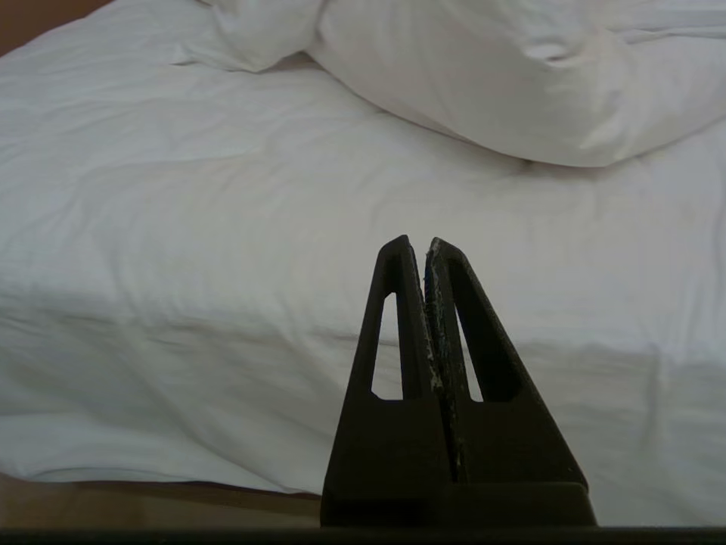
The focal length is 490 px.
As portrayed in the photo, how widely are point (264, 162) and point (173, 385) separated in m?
0.237

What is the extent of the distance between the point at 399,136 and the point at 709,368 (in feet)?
1.202

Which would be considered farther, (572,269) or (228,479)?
(228,479)

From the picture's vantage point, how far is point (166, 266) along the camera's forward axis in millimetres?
425

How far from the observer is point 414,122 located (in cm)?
55.1

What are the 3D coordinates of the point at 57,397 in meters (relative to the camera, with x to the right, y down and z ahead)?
(-0.322, 0.131, 0.529)

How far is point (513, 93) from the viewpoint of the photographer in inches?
14.82

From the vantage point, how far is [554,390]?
385 mm

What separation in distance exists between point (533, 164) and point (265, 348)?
32.2 cm

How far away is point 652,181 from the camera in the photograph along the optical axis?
46.0 centimetres

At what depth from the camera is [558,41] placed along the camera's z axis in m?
0.341

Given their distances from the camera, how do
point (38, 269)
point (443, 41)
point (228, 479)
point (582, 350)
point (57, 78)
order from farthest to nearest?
1. point (57, 78)
2. point (228, 479)
3. point (38, 269)
4. point (443, 41)
5. point (582, 350)

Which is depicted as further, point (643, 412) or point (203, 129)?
point (203, 129)

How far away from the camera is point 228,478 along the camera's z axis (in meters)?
0.523

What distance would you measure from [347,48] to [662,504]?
567 millimetres

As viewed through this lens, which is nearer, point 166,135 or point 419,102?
point 419,102

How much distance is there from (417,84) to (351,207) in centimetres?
13.5

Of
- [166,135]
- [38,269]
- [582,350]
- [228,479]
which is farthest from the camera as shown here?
[166,135]

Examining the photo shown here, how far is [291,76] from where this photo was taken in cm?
68.0

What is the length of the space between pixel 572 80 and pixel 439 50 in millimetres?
113

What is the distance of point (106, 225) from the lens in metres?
0.456

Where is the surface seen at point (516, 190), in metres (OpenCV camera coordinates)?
(0.145, -0.077, 0.459)

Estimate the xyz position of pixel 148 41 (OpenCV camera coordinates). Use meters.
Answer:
(-0.346, -0.373, 0.810)
